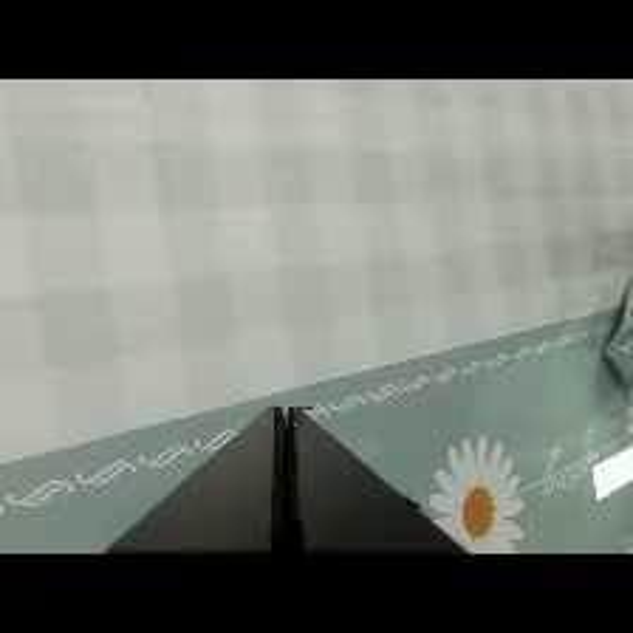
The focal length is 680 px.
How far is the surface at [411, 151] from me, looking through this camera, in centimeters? 51.9
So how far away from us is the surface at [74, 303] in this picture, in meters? 0.349
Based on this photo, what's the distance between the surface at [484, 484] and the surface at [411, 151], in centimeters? 26.7
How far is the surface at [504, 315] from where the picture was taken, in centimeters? 57.3
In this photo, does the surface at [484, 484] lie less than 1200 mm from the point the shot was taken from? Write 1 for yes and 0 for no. 1
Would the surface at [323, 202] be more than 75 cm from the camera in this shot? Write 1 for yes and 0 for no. 0
